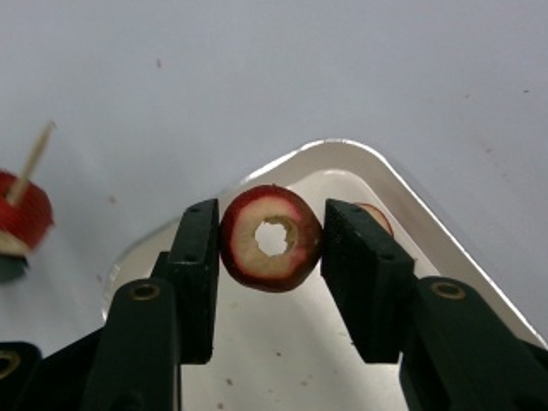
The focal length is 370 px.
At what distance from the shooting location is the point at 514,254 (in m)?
0.175

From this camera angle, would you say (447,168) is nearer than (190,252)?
No

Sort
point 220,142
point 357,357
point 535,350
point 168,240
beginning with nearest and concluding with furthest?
point 535,350
point 357,357
point 168,240
point 220,142

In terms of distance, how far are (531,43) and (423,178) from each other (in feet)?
0.338

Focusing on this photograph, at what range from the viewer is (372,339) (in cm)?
7.6

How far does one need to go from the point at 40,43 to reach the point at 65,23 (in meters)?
0.025

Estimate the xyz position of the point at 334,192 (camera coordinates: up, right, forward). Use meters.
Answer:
(0.006, 0.030, 0.192)

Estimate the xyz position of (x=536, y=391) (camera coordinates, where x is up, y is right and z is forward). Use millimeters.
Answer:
(-23, 33, 50)

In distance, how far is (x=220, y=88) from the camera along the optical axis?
0.229 metres

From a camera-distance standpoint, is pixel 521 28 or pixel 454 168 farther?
pixel 521 28

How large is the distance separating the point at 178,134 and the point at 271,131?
0.183 feet

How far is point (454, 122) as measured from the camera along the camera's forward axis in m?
0.203

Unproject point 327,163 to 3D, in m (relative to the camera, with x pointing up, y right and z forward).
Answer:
(0.022, 0.027, 0.195)

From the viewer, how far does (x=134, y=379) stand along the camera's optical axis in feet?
0.157

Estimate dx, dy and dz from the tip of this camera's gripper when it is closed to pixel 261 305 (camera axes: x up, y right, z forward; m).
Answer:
(-0.040, -0.004, 0.061)

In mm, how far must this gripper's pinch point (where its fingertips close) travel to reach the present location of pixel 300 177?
87

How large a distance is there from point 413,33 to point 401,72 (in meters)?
0.030

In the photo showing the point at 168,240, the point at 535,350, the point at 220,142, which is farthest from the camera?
the point at 220,142

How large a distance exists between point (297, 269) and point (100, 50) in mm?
249

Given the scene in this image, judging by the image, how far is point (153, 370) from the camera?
0.050 metres

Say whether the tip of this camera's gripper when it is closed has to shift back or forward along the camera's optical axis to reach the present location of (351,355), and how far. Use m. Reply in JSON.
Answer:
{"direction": "forward", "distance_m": 0.050}

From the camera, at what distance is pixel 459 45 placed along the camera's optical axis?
222 mm

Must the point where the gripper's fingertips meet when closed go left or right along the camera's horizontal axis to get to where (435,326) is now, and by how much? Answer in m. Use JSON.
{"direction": "right", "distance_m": 0.028}

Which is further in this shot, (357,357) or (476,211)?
(476,211)

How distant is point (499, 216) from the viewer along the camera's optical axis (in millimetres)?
182

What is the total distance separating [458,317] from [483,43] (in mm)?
211

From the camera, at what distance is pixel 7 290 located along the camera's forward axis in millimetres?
191
